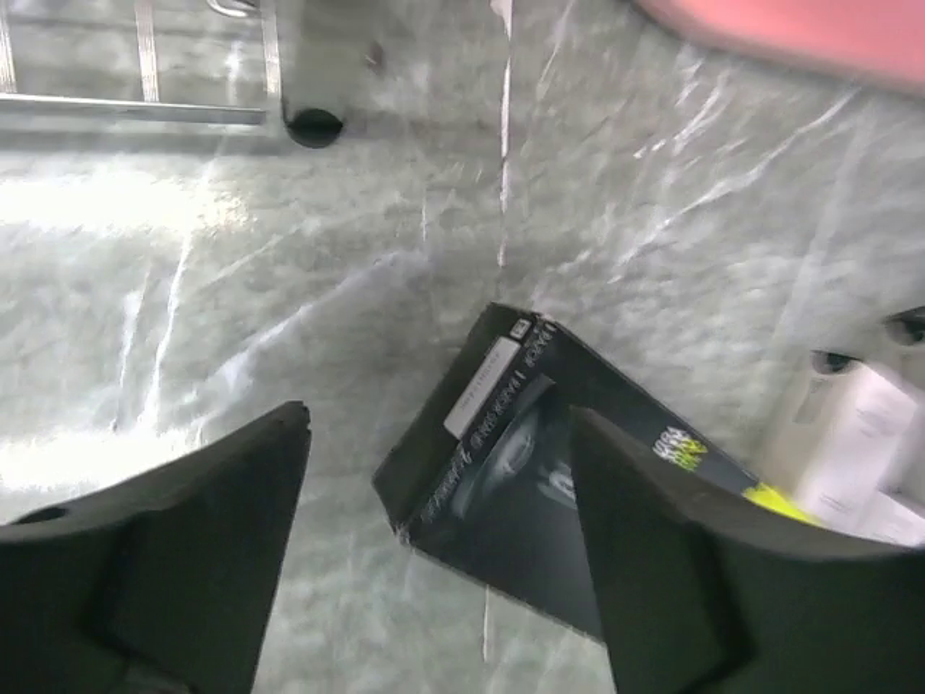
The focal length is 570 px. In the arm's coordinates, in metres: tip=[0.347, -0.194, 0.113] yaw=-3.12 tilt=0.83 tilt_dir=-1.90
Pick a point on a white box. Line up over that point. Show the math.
White box: pixel (840, 427)
Where the gripper would land: (368, 366)
Offset right in the picture ≈ 0.238 m
Offset up in the picture ≈ -0.037 m
Picture right, in the arm's axes = (cos(yaw), sin(yaw)) = (cos(-3.12), sin(-3.12)) = (-1.000, -0.022)
Picture up, in the arm's axes = (-sin(yaw), cos(yaw)) = (0.022, -1.000)
Move = offset right × picture right + offset up × picture up = 0.238 × (-1.000, -0.022) + (-0.037) × (0.022, -1.000) = (-0.239, 0.032) m
Target = tip + move = (0.347, -0.194) + (-0.239, 0.032) = (0.108, -0.162) m
Length of the move = √((-0.239)² + 0.032²) = 0.241 m
Lined up to begin with (within 0.02 m)? 0.241 ≥ 0.02, so no
